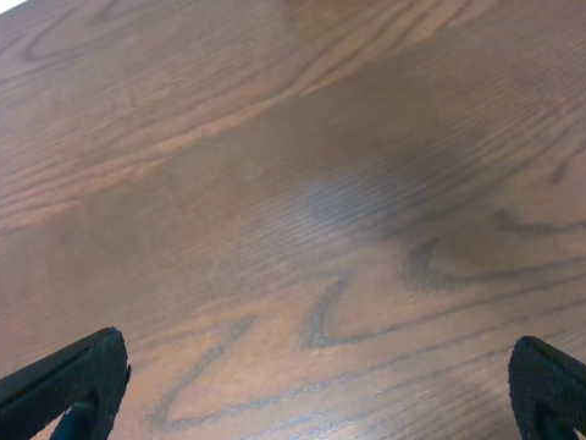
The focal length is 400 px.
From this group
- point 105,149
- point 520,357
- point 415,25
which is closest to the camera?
point 520,357

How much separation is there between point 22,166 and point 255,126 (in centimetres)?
27.0

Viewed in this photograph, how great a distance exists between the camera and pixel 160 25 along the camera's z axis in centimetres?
46.9

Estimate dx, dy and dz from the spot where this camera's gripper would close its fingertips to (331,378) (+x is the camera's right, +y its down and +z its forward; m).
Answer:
(0.024, 0.083, 0.197)

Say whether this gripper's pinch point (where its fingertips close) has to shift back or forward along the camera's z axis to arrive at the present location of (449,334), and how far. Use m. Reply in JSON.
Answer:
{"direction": "forward", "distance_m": 0.185}

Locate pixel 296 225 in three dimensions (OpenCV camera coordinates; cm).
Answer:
(0.3, 0.5, 34.0)

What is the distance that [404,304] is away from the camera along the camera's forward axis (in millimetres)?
295

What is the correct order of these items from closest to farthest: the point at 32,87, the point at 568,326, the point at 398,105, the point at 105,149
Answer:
the point at 568,326, the point at 398,105, the point at 105,149, the point at 32,87

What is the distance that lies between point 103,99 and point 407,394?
1.402 feet

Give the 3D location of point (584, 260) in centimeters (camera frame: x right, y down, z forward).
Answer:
(21.0, 3.0, 27.2)

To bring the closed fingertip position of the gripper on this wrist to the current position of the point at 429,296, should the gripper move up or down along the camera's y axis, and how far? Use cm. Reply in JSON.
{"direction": "down", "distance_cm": 2.3}

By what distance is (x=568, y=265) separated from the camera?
0.27 metres

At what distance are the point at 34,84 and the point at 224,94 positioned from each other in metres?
0.26

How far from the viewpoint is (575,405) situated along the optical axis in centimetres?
6.9

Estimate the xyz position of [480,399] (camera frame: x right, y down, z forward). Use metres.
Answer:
(0.128, 0.122, 0.262)

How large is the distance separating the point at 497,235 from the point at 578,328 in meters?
0.08

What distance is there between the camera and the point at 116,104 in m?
0.44

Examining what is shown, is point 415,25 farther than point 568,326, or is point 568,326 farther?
point 415,25

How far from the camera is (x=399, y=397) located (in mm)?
275

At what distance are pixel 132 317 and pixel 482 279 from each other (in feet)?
0.95

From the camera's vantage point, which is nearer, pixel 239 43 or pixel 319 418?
pixel 319 418

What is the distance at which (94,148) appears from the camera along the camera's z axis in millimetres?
430

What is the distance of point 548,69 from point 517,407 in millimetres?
338

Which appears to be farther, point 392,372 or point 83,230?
point 83,230

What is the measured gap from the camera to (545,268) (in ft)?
0.91

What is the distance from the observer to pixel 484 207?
0.30 m

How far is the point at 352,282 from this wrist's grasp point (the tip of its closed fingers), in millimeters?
221
